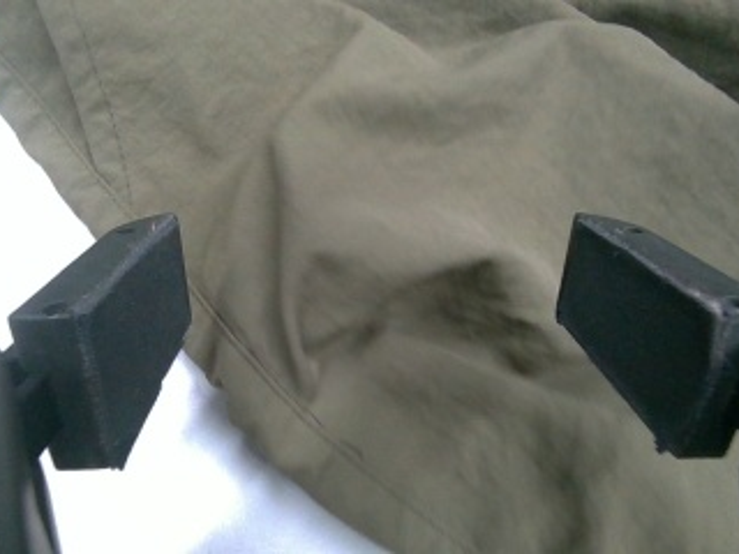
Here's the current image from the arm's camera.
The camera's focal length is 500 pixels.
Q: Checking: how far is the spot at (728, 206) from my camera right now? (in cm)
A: approx. 17.8 cm
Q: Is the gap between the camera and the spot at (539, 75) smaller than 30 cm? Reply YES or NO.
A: YES
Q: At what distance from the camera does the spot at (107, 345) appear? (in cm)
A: approx. 6.9 cm
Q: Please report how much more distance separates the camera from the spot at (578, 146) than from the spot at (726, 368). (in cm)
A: approx. 10.6 cm
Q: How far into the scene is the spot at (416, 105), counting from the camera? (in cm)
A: approx. 16.6 cm
